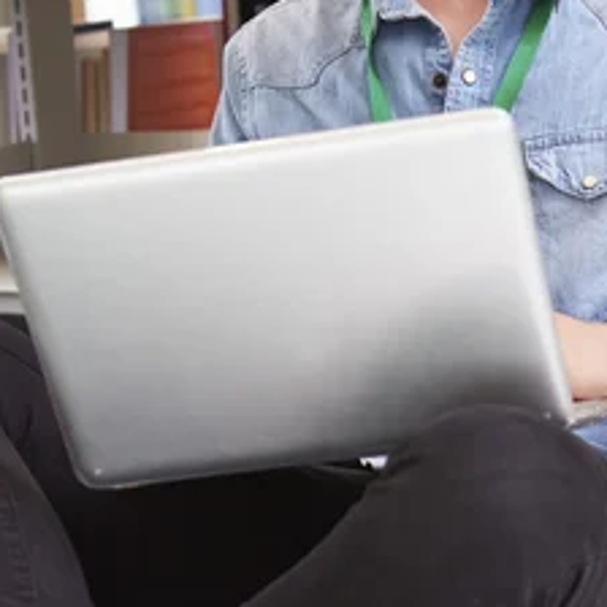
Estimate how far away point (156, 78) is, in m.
2.510
